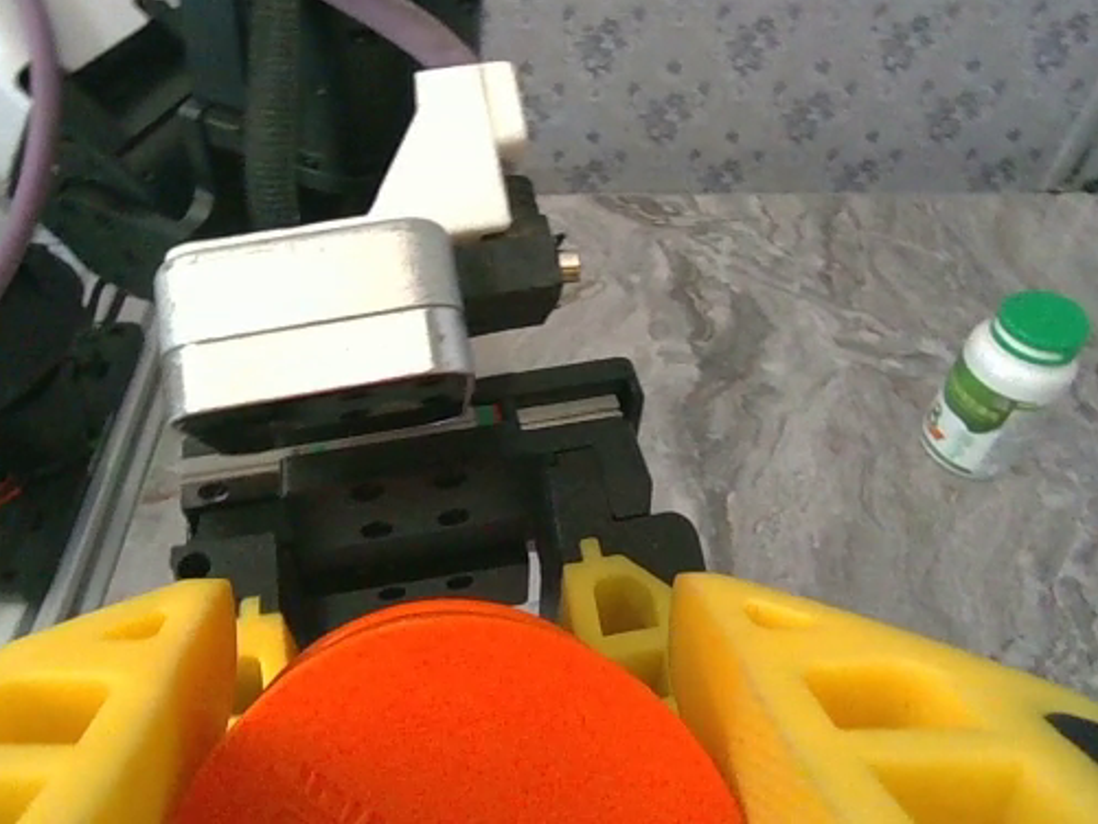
Longest visible extent of the white bottle? Tell me briefly.

Measured along its longest side, the white bottle is about 0.113 m.

At what distance from the camera does the white bottle appear? Tell me briefly.

The white bottle appears at a camera distance of 0.436 m.

